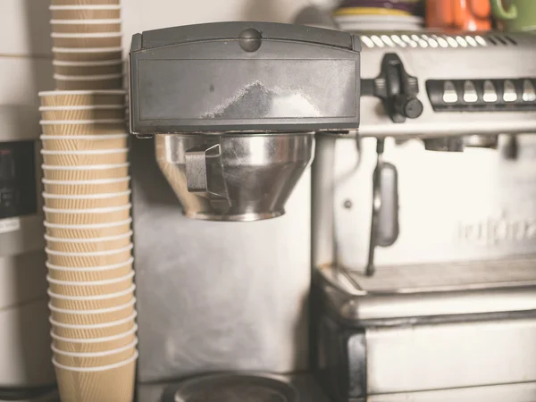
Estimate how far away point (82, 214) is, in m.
0.90
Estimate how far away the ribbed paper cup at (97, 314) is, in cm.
91.0
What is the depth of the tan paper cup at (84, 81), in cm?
91.9
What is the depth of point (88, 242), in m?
0.90
